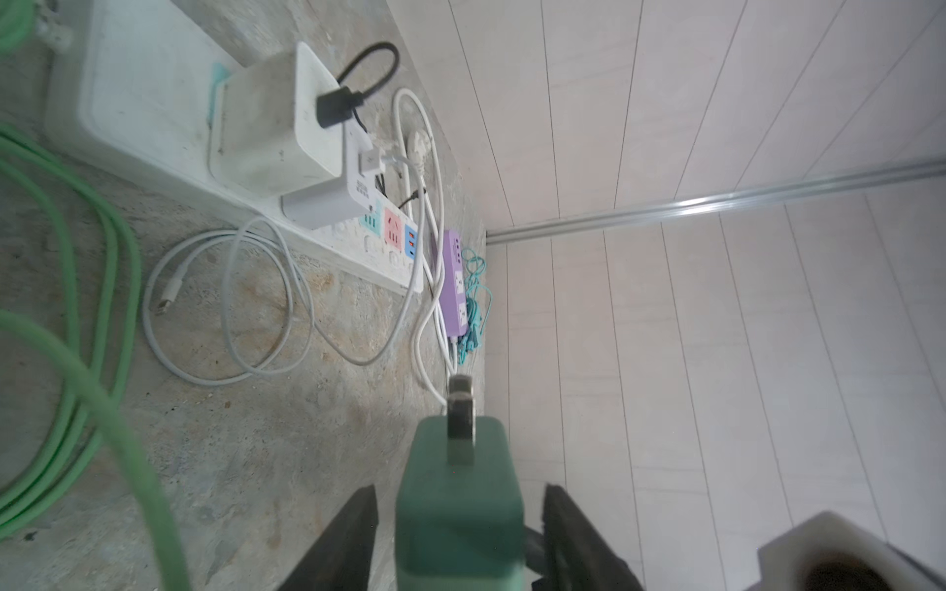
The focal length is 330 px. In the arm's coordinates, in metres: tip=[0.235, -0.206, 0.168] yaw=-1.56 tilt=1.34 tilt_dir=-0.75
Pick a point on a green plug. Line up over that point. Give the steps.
Green plug: pixel (461, 511)
Going straight down, the gripper lands at: (102, 483)
Offset right in the picture ≈ -0.021 m, after correcting for the viewing angle (in raw pixels, the point is right of the landing spot)
Offset up in the picture ≈ 0.003 m
Picture right, in the arm's axes = (cos(yaw), sin(yaw)) = (cos(-1.56), sin(-1.56)) = (0.011, -1.000)
Picture up, in the arm's axes = (-sin(yaw), cos(yaw)) = (1.000, 0.011)
Move = offset right × picture right + offset up × picture up = -0.021 × (0.011, -1.000) + 0.003 × (1.000, 0.011) = (0.003, 0.021) m
New position = tip + move = (0.235, -0.206) + (0.003, 0.021) = (0.238, -0.185) m
Distance to move = √(0.003² + 0.021²) = 0.021 m
Lined up before the move (within 0.02 m)? 0.021 ≥ 0.02, so no
